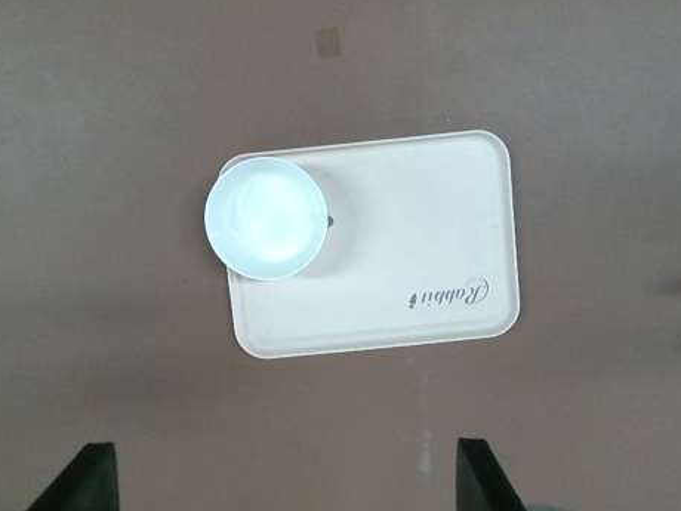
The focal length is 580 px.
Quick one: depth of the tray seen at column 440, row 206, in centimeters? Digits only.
60.5

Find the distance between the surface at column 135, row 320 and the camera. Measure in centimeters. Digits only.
61.9

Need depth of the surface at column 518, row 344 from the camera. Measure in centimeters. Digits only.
62.8

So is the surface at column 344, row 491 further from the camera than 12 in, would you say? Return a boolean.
True

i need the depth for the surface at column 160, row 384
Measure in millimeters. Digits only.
628

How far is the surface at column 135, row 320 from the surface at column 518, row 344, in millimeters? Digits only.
416

